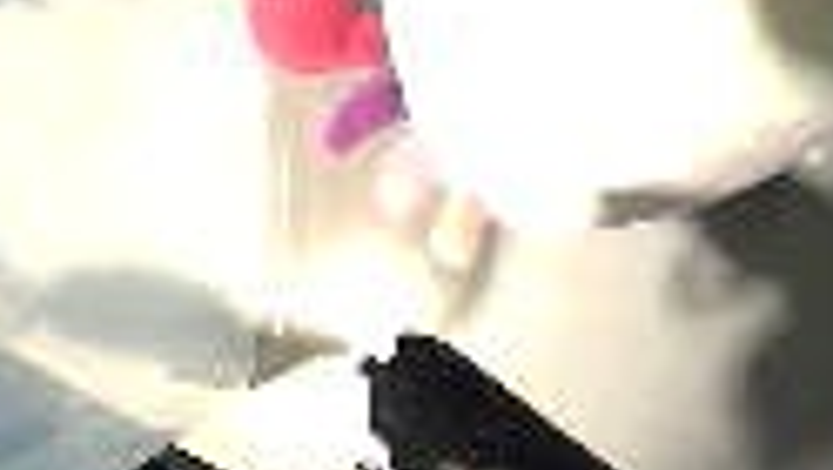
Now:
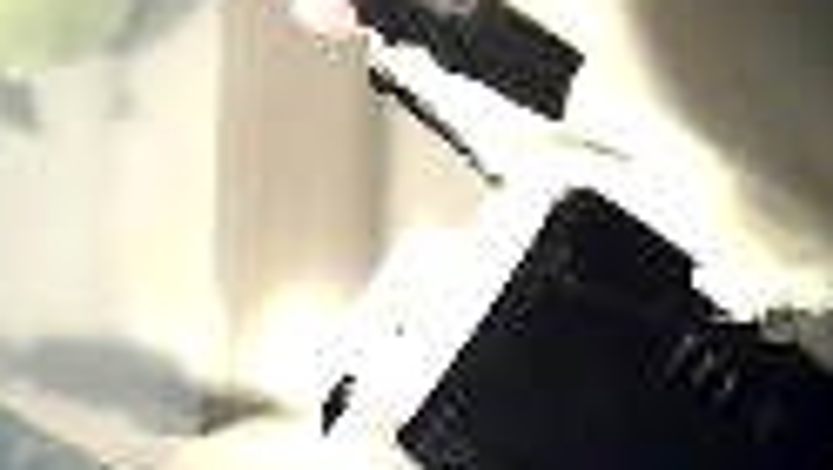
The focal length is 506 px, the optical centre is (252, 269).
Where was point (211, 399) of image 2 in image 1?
[265, 343]
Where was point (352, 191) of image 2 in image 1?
hidden
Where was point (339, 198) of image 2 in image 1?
hidden
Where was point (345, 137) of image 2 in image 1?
out of view
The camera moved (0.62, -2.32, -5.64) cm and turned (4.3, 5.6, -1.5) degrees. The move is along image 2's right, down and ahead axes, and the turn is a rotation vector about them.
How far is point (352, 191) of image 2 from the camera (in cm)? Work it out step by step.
Match in image 1: hidden, so can't triangulate
Estimated depth ≈ 22.5 cm
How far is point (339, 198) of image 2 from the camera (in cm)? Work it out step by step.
Match in image 1: hidden, so can't triangulate
Estimated depth ≈ 22.9 cm
